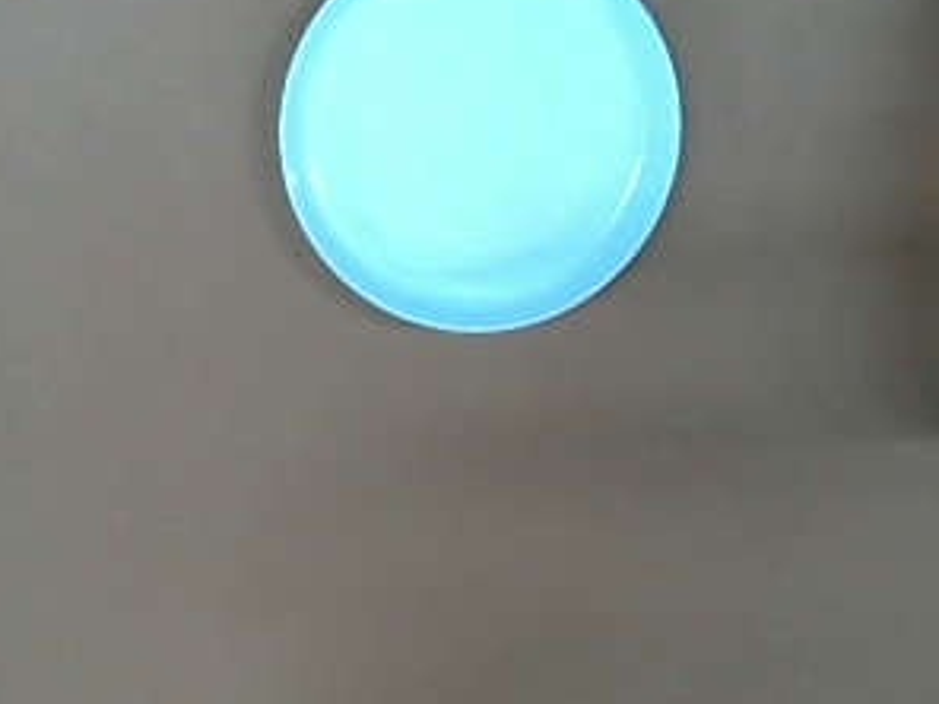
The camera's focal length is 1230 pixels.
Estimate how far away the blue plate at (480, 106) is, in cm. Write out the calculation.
Physical size ≈ 18.6 cm
Edge pixels: (280, 130), (680, 130)
Size in pixels = 680 - 280 = 400 px
Depth = focal length × physical size / size in pixels = 1230 × 18.6 / 400 = 57.2 cm
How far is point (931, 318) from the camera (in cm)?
60.9
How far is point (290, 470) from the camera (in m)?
0.625
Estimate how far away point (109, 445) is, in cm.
62.2
